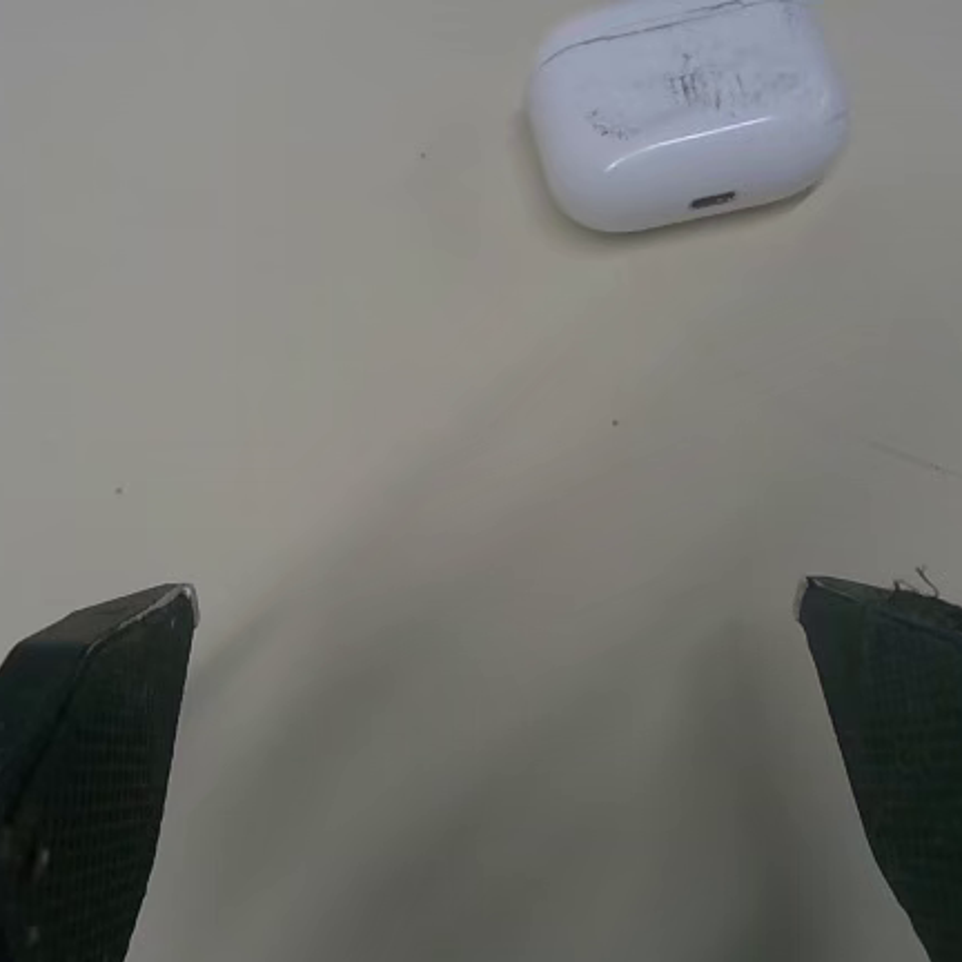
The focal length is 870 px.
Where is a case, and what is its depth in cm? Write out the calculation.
Location: (689, 114)
Edges: (533, 136), (839, 73)
Apparent size = √((839 − 533)² + (136 − 73)²) = 312 px
True size ≈ 4.8 cm
Distance = focal length × true size ÷ apparent size = 870 × 4.8 ÷ 312 = 13.4 cm
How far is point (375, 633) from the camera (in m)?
0.128
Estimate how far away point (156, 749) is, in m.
0.087
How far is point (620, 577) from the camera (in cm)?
12.8
